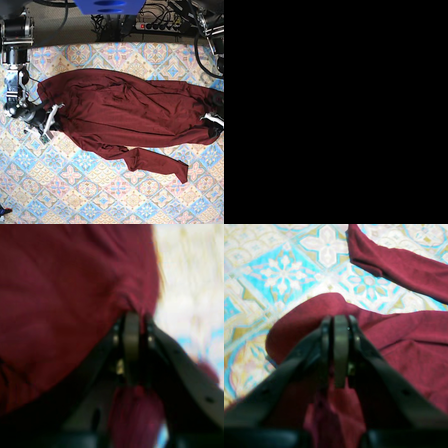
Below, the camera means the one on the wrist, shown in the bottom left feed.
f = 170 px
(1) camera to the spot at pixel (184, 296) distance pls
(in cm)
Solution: 15.7 cm.
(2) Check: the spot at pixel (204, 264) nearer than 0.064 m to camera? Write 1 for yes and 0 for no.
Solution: 0
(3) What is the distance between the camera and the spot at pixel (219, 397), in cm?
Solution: 5.3 cm.
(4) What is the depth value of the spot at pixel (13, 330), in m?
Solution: 0.146 m.
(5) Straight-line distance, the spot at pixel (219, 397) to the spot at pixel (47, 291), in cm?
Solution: 14.2 cm.
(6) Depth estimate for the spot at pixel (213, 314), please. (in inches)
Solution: 6.0 in.
